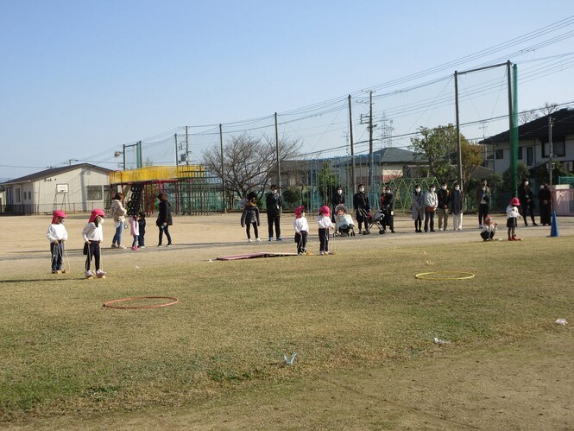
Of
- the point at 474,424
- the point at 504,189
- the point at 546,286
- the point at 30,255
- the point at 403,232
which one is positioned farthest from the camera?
the point at 504,189

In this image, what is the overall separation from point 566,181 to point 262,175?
36162mm

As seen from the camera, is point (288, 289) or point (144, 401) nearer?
point (144, 401)

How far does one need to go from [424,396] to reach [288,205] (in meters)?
58.5

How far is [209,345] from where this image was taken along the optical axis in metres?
8.00

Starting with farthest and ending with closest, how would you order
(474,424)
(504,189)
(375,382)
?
(504,189)
(375,382)
(474,424)

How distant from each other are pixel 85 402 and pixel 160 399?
64 cm

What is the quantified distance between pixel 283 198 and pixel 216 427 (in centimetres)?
6026

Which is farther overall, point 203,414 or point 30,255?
point 30,255

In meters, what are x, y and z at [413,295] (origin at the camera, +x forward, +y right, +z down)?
(10.99, 1.94, 1.23)

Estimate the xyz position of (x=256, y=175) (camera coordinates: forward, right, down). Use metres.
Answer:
(72.62, -3.06, -4.02)

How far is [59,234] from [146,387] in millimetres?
9302

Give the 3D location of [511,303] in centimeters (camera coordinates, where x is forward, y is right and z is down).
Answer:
(1026, 321, 126)

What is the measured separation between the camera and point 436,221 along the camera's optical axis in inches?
1421

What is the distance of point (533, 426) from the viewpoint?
543 centimetres

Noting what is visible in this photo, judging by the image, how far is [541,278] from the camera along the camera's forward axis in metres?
12.4

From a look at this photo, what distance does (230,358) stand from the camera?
7441 mm

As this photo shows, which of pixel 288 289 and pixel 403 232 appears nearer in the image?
pixel 288 289

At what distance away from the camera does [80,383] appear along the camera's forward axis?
664 centimetres

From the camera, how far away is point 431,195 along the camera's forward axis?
26.5m

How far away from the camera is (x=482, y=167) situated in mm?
67312

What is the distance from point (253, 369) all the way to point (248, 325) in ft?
6.22

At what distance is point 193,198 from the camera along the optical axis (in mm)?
63625
